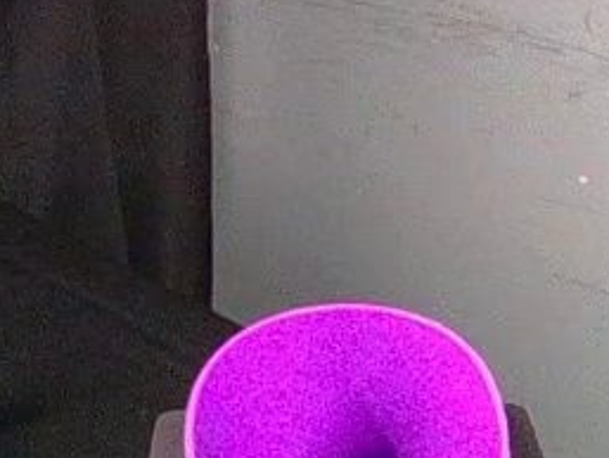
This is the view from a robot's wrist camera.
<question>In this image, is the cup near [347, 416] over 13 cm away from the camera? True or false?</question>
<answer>True</answer>
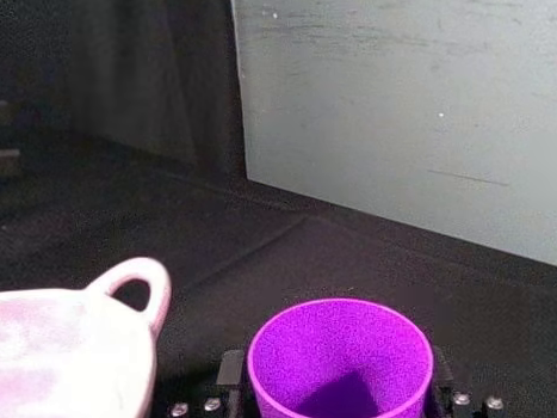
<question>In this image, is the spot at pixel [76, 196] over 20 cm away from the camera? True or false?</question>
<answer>True</answer>
